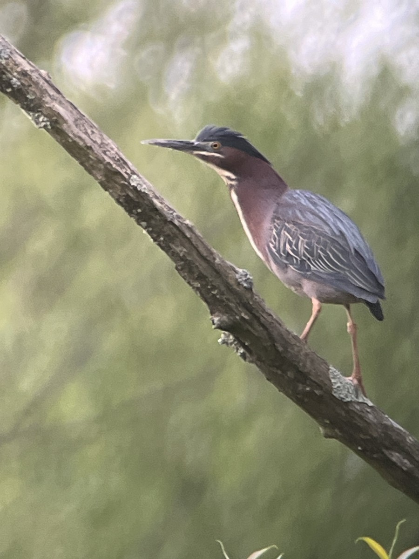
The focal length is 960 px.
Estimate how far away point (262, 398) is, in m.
1.185
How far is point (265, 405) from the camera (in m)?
1.185
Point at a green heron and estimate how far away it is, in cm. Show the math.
Location: (293, 230)
Edges: (203, 129), (377, 319)
Size in the image = √((377 − 203)² + (319 − 129)²) = 258 px
Actual size ≈ 30.0 cm
Distance = focal length × actual size / size in the image = 960 × 30.0 / 258 = 111.6 cm
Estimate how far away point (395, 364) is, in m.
1.217
